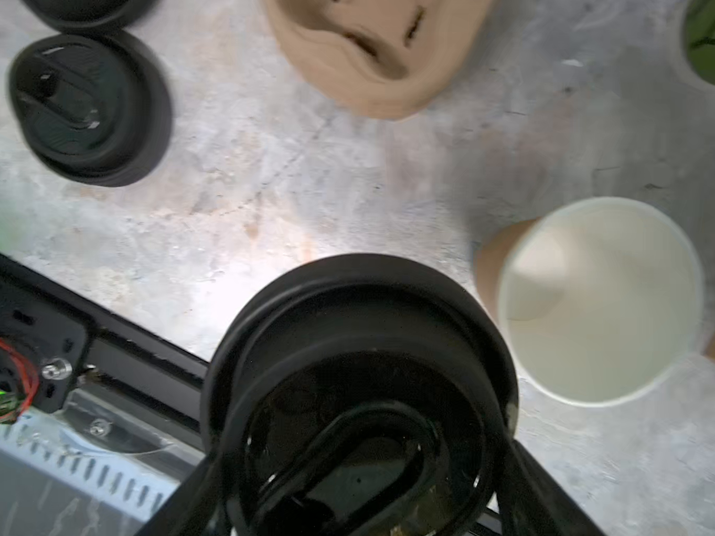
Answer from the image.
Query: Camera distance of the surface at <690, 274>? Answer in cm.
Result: 14.9 cm
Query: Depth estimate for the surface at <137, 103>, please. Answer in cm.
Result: 21.7 cm
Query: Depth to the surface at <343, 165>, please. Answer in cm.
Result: 24.0 cm
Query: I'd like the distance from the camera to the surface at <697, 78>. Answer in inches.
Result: 8.7 in
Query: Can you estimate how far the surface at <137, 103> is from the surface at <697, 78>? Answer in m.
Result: 0.356 m
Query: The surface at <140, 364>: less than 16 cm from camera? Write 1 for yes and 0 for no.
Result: 0
